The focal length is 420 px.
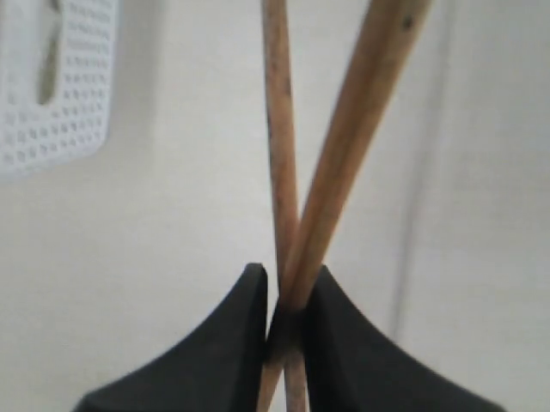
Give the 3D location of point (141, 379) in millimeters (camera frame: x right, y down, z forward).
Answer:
(-19, 27, 61)

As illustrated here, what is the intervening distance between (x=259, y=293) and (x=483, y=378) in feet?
0.705

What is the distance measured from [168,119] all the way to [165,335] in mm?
149

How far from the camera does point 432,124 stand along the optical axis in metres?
0.230

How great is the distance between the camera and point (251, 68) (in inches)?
9.77

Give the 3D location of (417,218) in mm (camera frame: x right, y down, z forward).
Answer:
(81, 16, 240)

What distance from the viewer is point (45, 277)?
31.0 centimetres

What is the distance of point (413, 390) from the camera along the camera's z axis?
0.060 meters

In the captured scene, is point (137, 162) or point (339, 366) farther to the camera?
point (137, 162)

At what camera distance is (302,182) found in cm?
25.4

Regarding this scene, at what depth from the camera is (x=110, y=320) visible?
305mm

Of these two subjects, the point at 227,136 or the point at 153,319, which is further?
the point at 153,319

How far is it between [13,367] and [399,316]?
0.982 feet

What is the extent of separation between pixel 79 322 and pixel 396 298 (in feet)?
0.736

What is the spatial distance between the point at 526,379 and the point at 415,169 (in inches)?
5.37

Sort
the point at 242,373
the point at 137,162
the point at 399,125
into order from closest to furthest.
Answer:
the point at 242,373
the point at 399,125
the point at 137,162

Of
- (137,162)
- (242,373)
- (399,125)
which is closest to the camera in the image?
(242,373)

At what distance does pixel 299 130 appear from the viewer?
24.7cm

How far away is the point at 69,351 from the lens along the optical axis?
0.319 metres

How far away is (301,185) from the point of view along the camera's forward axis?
25.5cm

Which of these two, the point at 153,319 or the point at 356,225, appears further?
the point at 153,319

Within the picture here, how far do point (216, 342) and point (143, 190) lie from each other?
21.9 centimetres

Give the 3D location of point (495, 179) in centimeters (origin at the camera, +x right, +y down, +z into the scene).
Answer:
(11.8, -0.5, 22.8)
